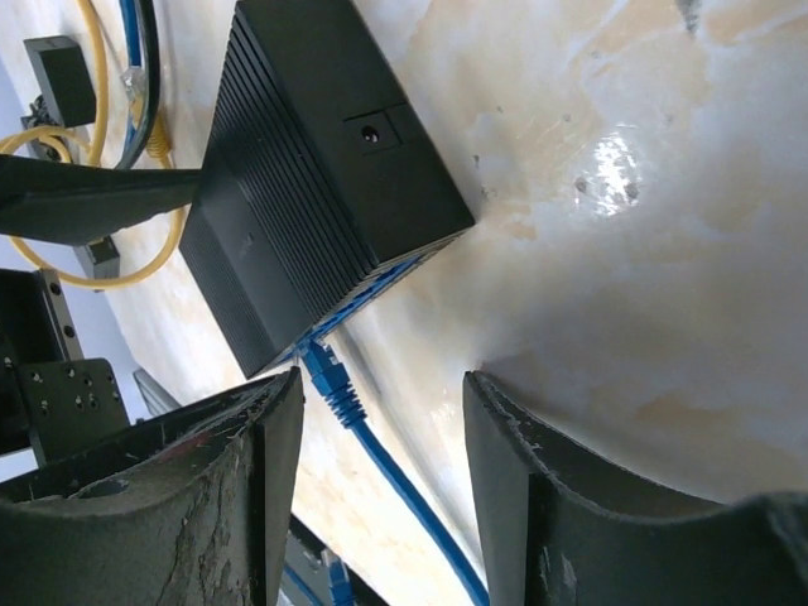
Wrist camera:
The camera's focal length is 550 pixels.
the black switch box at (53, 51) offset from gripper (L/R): left by 0.207 metres
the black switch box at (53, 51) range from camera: 0.332 metres
